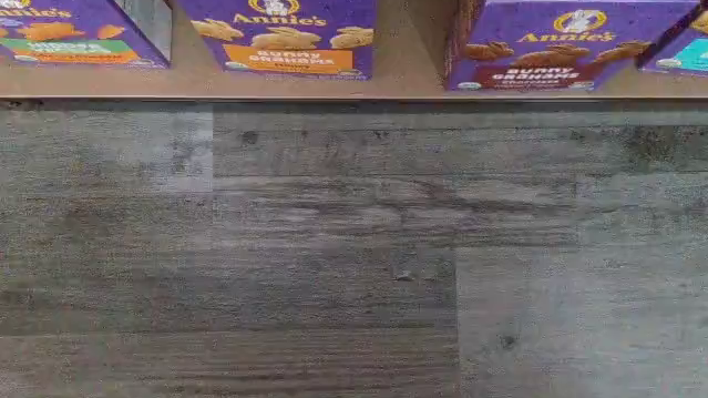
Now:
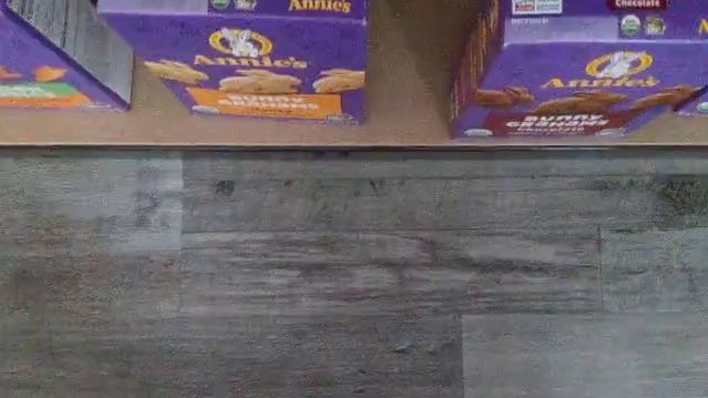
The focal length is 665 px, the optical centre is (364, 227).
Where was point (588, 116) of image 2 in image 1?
[561, 69]
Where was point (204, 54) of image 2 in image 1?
[242, 14]
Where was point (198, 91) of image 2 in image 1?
[233, 47]
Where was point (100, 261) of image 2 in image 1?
[142, 200]
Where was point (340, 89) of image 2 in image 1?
[353, 45]
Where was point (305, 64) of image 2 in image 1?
[325, 22]
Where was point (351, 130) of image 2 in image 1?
[360, 84]
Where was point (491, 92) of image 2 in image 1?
[478, 46]
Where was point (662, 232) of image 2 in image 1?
[629, 176]
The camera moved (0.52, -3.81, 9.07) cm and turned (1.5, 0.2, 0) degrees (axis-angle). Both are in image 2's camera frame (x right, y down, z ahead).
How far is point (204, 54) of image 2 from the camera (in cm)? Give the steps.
Same point in image 1: (242, 14)
Lens distortion: small
Without the rotation = (242, 14) rotated by (-1.5, -0.2, 0) degrees = (241, 33)
Parallax in x = 241 - 204 = 37 px
Pixels from centre = 241 - 364 = -123 px
Depth = (focal length * move right - pixels from centre * move ahead) / parallax = (665 * 0.52 - (-123) * 9.07) / 37 = (345.8 - (-1115.61)) / 37 = 1461.41 / 37 = 39.5 cm
